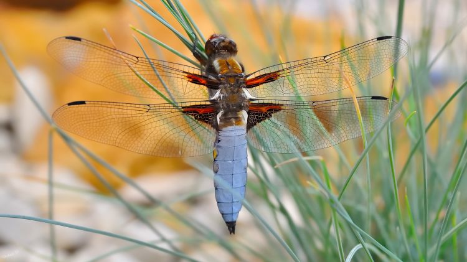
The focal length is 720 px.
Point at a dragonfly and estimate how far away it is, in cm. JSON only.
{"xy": [224, 103], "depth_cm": 14.5}
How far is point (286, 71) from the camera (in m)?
0.15
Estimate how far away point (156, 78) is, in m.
0.15
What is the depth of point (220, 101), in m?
0.15
